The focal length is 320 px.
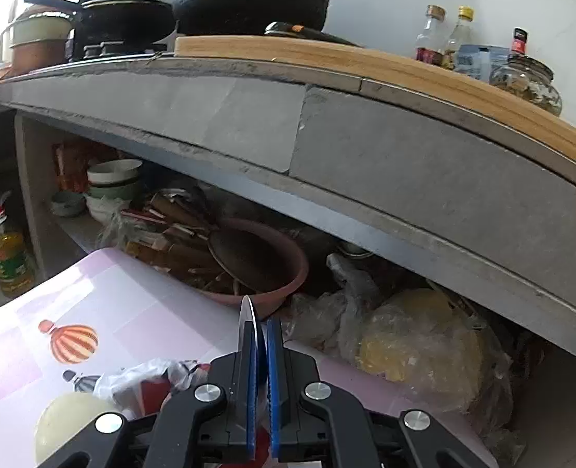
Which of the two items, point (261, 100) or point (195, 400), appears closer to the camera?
point (195, 400)

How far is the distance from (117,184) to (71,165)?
0.327 m

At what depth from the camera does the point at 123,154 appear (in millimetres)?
976

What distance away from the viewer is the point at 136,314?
35.4cm

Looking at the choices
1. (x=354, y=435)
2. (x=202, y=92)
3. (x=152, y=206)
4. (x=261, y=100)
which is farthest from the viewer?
(x=152, y=206)

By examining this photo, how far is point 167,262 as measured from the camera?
1.616ft

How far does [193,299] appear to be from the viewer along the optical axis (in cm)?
39.6

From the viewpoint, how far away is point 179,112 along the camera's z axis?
0.740ft

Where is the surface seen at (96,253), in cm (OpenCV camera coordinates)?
(-29.2, 2.7, 42.4)

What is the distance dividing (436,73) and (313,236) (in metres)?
0.583

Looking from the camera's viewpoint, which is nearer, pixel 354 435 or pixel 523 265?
pixel 354 435

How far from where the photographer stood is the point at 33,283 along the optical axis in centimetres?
92.5

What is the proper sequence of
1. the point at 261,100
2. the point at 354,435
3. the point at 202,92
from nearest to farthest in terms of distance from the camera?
the point at 354,435 → the point at 261,100 → the point at 202,92

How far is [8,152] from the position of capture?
102.3 cm

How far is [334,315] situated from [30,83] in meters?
0.711

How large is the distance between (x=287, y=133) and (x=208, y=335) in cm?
26.1

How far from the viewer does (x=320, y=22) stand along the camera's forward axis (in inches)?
17.67

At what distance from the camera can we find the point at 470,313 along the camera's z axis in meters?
0.364

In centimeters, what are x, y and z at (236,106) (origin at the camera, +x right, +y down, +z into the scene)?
(-3.2, -8.5, 19.8)

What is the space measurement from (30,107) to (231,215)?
49.8cm

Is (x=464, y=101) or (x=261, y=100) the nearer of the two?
(x=464, y=101)

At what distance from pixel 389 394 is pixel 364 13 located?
75.7cm

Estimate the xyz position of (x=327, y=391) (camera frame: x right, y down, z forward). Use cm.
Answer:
(1.1, 4.2, 7.8)
